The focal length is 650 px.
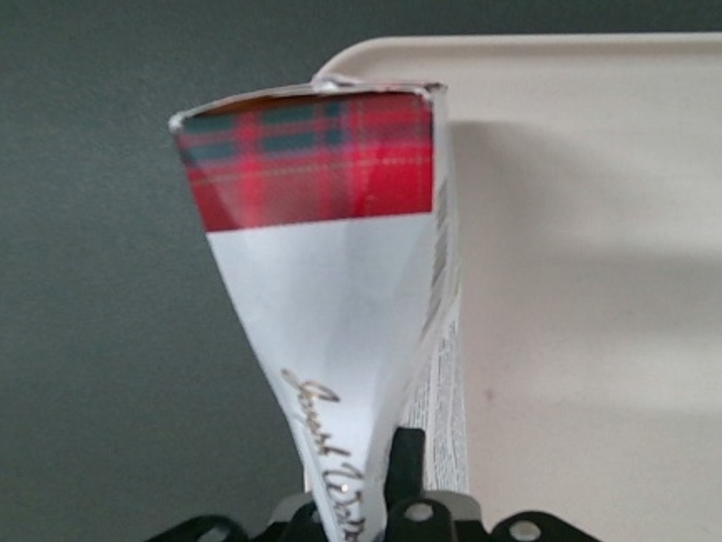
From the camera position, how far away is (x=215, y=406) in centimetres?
26.0

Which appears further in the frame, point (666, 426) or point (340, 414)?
point (666, 426)

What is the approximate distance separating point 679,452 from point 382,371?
177mm

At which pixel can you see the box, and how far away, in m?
(329,279), 0.106 m

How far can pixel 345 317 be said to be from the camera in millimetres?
108

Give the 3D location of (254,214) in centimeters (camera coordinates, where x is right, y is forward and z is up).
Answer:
(-1.7, 10.5, 0.9)

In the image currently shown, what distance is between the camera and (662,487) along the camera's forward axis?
236 millimetres

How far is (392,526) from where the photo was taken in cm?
11.4

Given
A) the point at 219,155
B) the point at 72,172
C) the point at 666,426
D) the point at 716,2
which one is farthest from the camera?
the point at 72,172

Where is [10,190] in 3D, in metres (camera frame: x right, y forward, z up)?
(-0.133, 0.262, 0.031)

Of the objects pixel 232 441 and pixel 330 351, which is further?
pixel 232 441

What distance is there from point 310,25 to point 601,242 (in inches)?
5.19

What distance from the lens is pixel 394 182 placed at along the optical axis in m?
0.103

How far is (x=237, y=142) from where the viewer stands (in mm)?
104

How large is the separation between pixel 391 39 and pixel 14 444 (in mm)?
218

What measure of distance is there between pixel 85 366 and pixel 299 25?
15.5 centimetres

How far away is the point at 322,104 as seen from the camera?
0.102m

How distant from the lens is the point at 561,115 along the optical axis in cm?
22.4
